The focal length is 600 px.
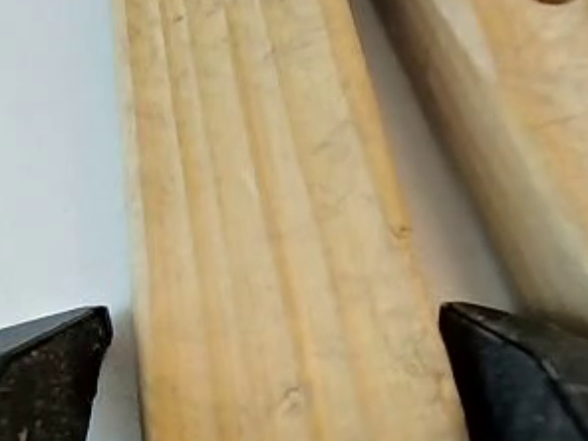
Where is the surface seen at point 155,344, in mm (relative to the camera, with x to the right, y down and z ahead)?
(-19, 17, 82)

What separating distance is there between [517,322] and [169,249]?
50 millimetres

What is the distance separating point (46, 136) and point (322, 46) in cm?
6.0

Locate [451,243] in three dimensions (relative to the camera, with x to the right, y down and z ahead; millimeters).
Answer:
(29, 5, 114)

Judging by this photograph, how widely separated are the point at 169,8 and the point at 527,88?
61 mm

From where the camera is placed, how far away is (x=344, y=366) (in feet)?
0.255

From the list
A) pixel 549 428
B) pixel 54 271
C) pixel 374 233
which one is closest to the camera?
pixel 549 428

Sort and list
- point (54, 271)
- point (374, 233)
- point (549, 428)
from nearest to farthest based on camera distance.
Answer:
point (549, 428), point (374, 233), point (54, 271)

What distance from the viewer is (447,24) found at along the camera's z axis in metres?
0.107

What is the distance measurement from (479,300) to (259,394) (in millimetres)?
49

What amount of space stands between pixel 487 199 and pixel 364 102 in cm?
2.7

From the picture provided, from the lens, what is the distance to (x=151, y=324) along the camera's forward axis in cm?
8.4

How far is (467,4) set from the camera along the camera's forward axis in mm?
107

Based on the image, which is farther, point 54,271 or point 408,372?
point 54,271

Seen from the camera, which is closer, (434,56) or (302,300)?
(302,300)

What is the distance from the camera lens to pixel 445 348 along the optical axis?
8.5 centimetres

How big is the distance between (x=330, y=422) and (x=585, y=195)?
0.047 metres

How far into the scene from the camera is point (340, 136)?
94mm

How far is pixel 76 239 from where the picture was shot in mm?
113

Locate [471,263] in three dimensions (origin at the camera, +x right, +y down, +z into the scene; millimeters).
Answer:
(32, 8, 112)

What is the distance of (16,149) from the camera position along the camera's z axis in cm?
12.1

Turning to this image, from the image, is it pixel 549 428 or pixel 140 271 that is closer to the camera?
pixel 549 428

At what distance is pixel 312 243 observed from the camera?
8.7cm
